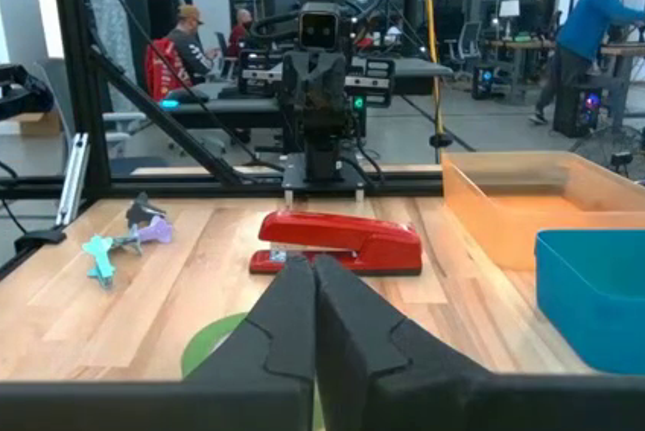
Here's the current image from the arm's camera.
if the hand moves 600 millimetres straight ahead, does it still fall short of the red stapler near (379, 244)
Return a boolean. -> False
To grab the red stapler, do I steer left or right? -> Right
